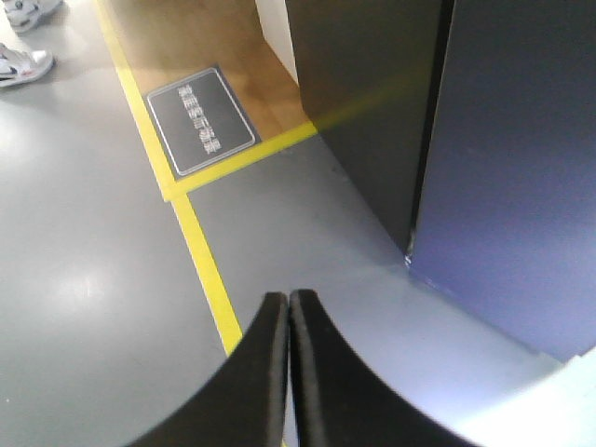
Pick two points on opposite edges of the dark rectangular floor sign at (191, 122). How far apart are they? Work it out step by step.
True size ≈ 28.7 cm
Opposite edges: (160, 137), (239, 102)
Size in the image = sqrt((239 - 160)^2 + (137 - 102)^2) = 86 px
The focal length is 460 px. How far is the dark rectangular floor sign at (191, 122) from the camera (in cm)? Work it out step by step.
Distance from the camera = focal length * true size / size in the image = 460 * 28.7 / 86 = 153.5 cm
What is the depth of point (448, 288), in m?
1.07
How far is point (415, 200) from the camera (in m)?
0.91
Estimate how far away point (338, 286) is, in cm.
116.8
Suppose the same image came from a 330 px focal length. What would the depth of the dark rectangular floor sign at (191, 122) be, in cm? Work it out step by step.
Distance from the camera = focal length * true size / size in the image = 330 * 28.7 / 86 = 110.1 cm
